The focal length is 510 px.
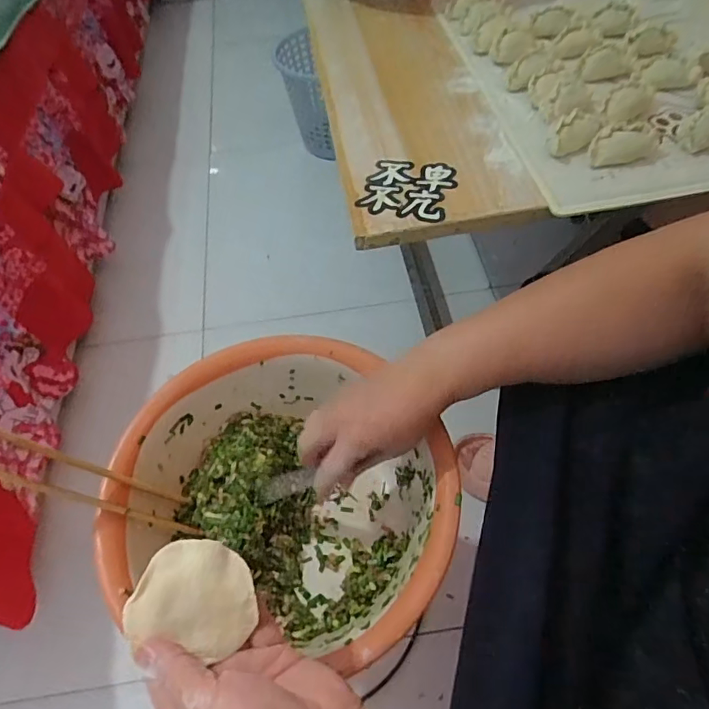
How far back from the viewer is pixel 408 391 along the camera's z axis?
389 millimetres

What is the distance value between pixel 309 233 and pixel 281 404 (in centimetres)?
76.9

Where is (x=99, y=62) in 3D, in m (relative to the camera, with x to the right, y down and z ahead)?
(-0.637, -0.730, 1.279)

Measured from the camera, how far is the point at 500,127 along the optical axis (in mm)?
473

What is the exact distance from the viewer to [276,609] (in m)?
0.46

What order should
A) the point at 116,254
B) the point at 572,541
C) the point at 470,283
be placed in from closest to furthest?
the point at 572,541 → the point at 470,283 → the point at 116,254

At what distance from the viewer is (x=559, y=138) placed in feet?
1.41

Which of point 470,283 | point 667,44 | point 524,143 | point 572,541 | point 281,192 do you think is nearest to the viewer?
point 572,541

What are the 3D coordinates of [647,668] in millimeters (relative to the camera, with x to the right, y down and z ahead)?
(204, 218, 356)

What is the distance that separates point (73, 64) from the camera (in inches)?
44.50

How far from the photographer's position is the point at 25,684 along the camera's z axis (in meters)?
0.70

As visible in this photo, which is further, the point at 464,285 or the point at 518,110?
the point at 464,285

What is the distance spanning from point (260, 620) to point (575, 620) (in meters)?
0.24

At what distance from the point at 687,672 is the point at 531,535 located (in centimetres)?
12.7

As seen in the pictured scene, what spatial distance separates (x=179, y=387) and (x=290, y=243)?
0.79 meters

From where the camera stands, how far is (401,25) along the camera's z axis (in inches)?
24.06

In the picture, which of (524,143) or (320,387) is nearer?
(524,143)

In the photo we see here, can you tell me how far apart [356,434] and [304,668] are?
0.513 ft

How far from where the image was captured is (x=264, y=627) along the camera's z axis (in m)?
0.30

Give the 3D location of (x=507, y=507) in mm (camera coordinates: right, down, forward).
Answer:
(123, 123, 411)

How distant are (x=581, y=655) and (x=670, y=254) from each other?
28.9 centimetres

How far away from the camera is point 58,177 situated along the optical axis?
0.97 m

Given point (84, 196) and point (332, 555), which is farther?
point (84, 196)
